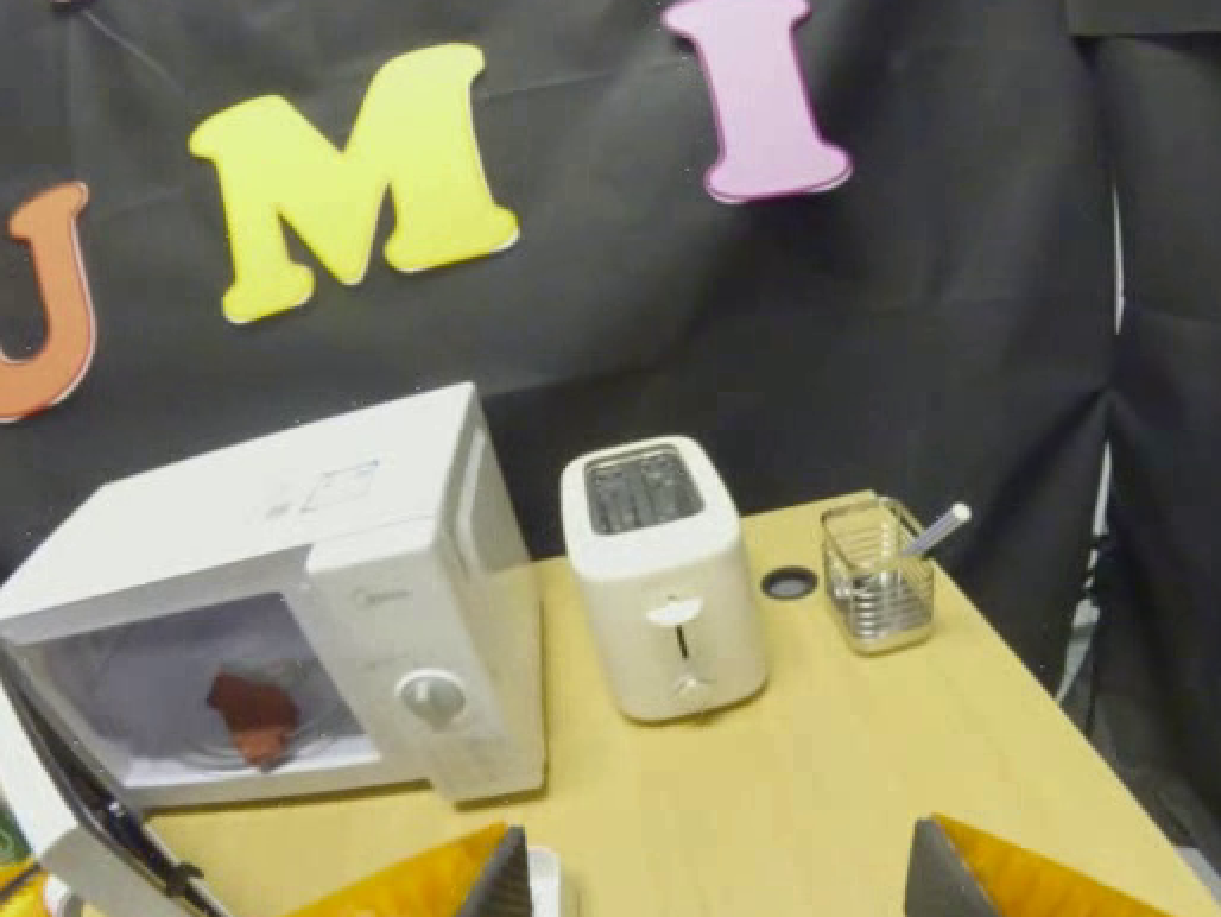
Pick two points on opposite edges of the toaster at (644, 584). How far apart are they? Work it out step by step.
True size ≈ 11.9 cm
Endpoints: (583, 600), (747, 559)
Size in pixels = √((747 - 583)² + (600 - 559)²) = 169 px
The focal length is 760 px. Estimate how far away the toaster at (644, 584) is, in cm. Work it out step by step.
Distance from the camera = focal length · true size / size in pixels = 760 · 11.9 / 169 = 53.5 cm
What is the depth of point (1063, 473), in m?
0.949
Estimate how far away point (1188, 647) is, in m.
0.873
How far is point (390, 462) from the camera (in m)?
0.510
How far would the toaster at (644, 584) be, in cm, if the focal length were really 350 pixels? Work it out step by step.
Distance from the camera = focal length · true size / size in pixels = 350 · 11.9 / 169 = 24.6 cm
